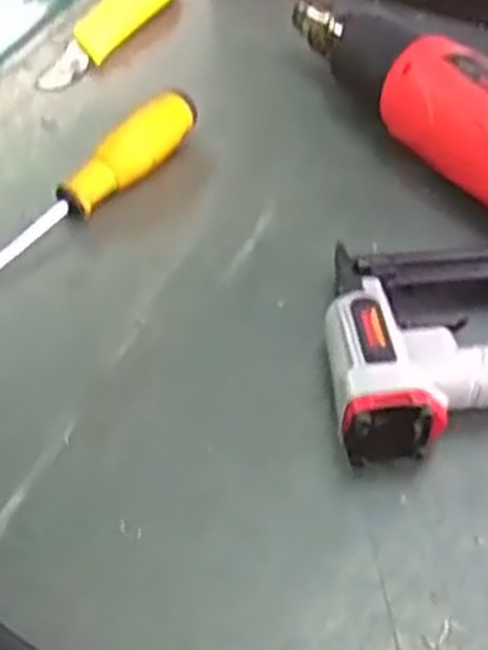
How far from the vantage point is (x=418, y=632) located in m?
0.396

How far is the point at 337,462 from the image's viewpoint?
46.1 cm

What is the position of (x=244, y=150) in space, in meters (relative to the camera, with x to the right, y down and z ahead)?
(0.001, -0.121, 0.642)

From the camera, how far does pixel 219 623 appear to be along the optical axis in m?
0.404

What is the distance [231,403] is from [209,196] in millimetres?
174

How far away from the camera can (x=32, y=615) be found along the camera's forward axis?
0.407 metres

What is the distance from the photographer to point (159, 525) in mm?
442

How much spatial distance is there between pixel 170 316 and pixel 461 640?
0.254 meters

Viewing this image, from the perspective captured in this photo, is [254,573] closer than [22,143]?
Yes

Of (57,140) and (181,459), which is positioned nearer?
(181,459)

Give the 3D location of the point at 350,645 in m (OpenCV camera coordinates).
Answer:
(0.049, 0.147, 0.396)

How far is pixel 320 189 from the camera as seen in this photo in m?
0.620

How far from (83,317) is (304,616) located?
0.745ft

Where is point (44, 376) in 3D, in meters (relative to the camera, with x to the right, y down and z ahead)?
(-0.111, 0.030, 0.509)

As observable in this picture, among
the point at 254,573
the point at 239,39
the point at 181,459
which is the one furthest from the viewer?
the point at 239,39

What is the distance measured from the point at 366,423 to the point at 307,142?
28.2 cm

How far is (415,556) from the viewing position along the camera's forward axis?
0.426m

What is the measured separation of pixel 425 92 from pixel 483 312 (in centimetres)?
15.0

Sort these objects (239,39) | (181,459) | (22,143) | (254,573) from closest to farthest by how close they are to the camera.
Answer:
(254,573), (181,459), (22,143), (239,39)

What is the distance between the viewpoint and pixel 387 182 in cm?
61.5

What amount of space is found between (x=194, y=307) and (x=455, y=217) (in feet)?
0.607

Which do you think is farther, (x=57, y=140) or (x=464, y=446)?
(x=57, y=140)

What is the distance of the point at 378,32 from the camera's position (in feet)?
2.097
